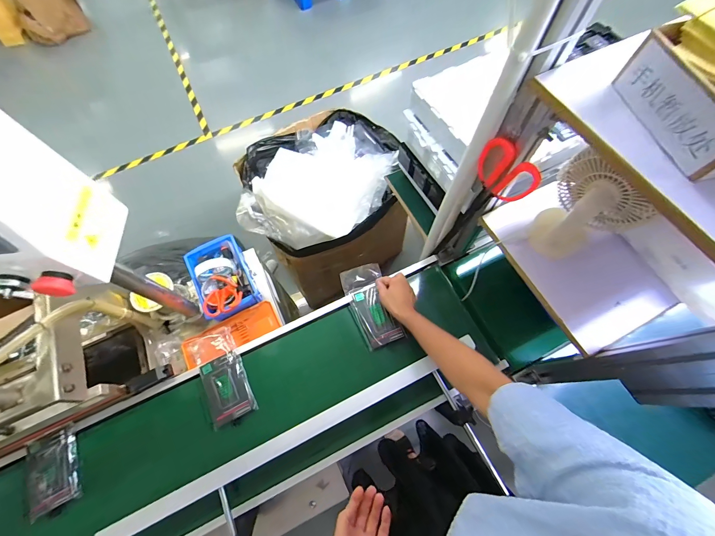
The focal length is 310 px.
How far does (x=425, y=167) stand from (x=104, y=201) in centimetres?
66.1

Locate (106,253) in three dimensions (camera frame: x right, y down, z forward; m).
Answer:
(-0.341, -0.020, 0.417)

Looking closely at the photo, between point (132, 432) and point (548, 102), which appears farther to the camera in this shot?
point (132, 432)

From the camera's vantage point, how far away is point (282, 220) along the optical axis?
3.346ft

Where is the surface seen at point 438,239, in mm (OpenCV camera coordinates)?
(203, -71, 769)

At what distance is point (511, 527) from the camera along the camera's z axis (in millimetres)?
281

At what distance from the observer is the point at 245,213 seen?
995mm

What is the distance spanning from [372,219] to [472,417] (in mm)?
650

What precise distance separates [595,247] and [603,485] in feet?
1.440

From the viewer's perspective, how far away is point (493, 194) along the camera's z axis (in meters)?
0.544

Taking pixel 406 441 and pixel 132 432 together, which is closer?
pixel 132 432

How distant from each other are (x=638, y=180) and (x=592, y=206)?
7.51 inches

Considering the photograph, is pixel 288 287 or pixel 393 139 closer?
pixel 393 139

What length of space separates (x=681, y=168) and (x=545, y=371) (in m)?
0.458

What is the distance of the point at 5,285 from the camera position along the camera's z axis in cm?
37.1

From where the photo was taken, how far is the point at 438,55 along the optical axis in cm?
202.5

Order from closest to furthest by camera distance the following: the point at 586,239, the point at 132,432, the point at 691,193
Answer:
1. the point at 691,193
2. the point at 586,239
3. the point at 132,432

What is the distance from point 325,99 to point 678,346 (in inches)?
84.34

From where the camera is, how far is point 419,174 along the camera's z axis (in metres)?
0.821

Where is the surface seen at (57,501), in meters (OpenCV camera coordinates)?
(-0.551, 0.430, 0.565)

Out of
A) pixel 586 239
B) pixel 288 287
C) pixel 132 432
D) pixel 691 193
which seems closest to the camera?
pixel 691 193

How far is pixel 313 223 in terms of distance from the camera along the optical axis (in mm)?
1063

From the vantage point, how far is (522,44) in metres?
0.339
